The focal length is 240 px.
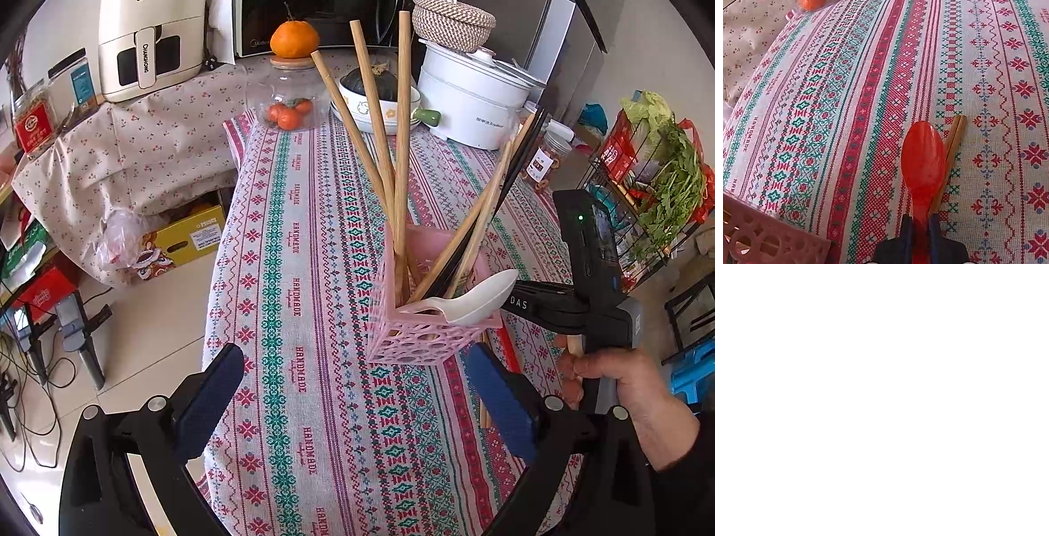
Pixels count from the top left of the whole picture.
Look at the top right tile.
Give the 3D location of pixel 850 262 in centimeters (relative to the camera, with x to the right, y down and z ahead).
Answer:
(-2.4, 7.6, 12.7)

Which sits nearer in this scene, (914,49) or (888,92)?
(888,92)

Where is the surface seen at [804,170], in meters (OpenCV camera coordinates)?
(-0.064, 0.028, 0.179)

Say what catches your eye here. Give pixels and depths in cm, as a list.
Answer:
- woven-pattern bench (1041,100): 14.4 cm
- glossy red plastic spoon (924,155): 12.9 cm

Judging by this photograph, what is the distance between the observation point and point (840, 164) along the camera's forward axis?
0.169m

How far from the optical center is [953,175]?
137 millimetres

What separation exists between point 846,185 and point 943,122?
79 millimetres

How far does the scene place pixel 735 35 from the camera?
1.507 feet

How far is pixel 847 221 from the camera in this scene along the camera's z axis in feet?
0.469

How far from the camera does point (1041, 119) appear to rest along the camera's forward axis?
0.136m

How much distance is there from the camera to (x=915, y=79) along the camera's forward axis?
19.1 cm

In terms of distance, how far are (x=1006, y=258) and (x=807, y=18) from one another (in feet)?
1.325

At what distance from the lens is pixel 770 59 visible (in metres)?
0.307

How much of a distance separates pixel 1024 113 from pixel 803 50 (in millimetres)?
261

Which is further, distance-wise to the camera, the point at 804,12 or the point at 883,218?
the point at 804,12

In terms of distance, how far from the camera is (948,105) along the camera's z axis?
0.167m

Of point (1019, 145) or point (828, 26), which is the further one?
point (828, 26)

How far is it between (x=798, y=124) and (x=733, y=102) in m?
0.449
